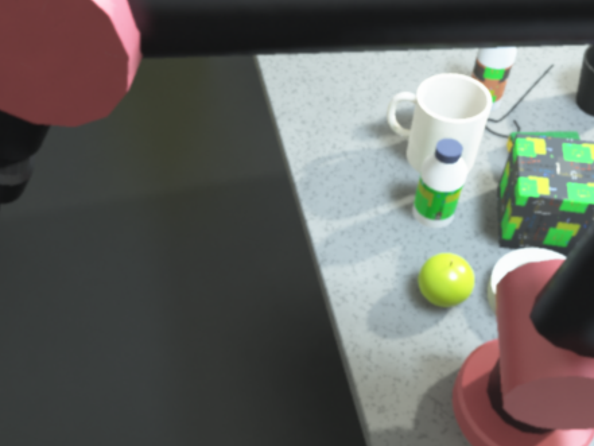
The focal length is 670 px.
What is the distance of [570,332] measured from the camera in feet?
1.716

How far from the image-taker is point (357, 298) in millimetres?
786

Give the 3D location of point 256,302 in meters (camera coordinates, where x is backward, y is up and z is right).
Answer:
(-1.525, -0.181, -0.092)

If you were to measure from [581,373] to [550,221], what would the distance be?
0.956 feet

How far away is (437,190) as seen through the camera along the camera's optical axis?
79.8cm

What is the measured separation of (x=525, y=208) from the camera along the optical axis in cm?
77.0

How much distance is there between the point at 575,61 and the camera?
1.056 meters

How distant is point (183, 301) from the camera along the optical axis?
152.5 centimetres

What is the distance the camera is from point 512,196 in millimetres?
792

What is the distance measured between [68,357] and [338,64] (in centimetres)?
86.8

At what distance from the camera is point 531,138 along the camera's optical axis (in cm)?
81.1

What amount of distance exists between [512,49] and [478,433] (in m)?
0.518

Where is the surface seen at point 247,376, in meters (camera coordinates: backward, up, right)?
(-1.411, -0.323, -0.105)

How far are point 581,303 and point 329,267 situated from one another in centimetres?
35.2
